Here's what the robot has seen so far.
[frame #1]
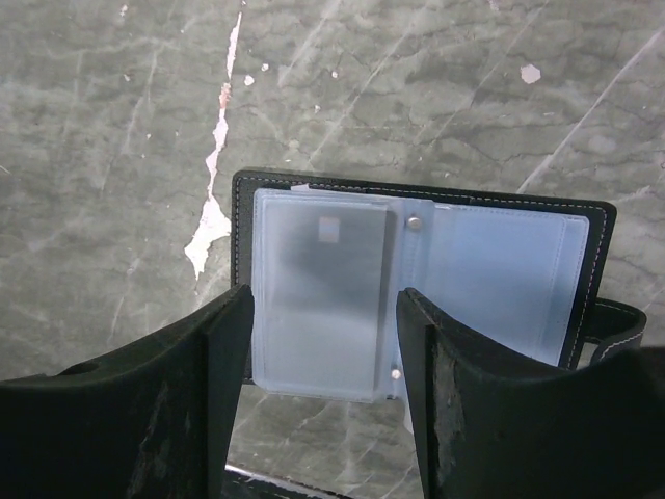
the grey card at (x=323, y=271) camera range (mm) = 176
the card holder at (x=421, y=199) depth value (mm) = 170
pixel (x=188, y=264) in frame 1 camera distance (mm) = 194
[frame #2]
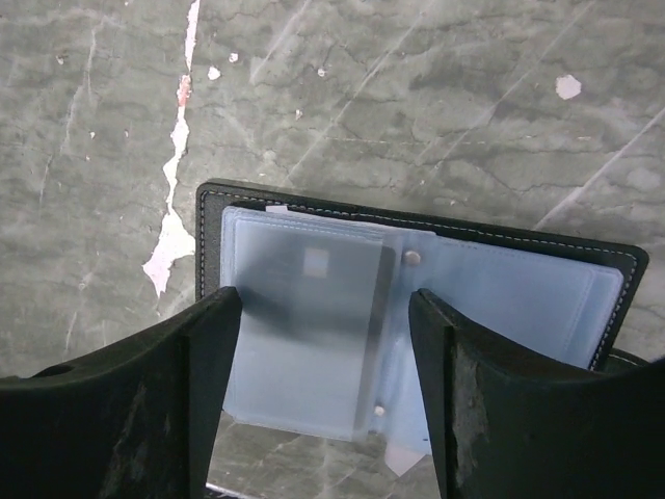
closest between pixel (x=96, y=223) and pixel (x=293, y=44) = pixel (x=293, y=44)
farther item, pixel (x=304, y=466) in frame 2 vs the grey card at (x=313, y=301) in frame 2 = pixel (x=304, y=466) in frame 2
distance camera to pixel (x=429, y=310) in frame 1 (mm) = 117
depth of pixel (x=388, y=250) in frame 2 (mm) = 140
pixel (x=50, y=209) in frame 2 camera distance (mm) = 161
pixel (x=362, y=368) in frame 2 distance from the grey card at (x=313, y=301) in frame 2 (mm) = 34
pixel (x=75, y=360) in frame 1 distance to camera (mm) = 218
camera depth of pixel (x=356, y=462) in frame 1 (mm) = 213
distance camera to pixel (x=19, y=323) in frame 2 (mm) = 186
